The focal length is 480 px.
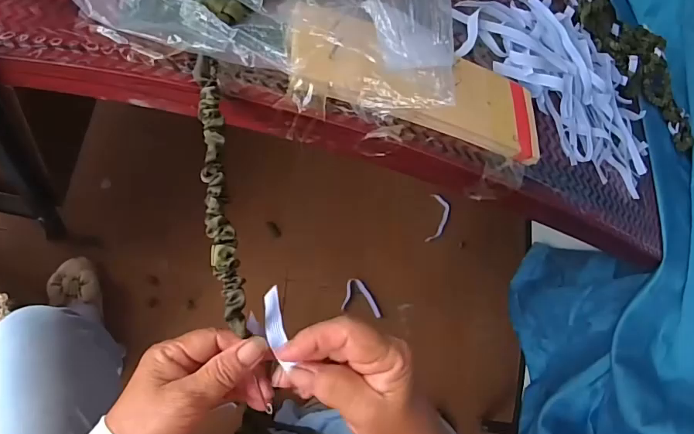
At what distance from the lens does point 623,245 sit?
0.517 m

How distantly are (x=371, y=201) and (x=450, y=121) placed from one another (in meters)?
0.566

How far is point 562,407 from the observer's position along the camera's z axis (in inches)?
27.20

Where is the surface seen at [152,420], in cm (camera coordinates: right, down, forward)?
(-10.9, 11.8, 24.1)

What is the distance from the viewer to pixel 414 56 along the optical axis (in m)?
0.358

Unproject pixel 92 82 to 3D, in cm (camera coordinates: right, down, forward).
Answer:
(-18.9, -11.1, 32.4)

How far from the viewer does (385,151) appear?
40.2 cm

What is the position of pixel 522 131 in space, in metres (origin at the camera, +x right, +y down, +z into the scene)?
(0.176, -0.085, 0.443)

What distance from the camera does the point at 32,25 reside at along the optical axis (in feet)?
0.974

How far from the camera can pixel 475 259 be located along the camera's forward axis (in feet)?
3.409

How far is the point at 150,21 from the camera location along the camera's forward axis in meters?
0.330

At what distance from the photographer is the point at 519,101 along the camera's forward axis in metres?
0.454

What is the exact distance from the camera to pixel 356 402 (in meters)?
0.271
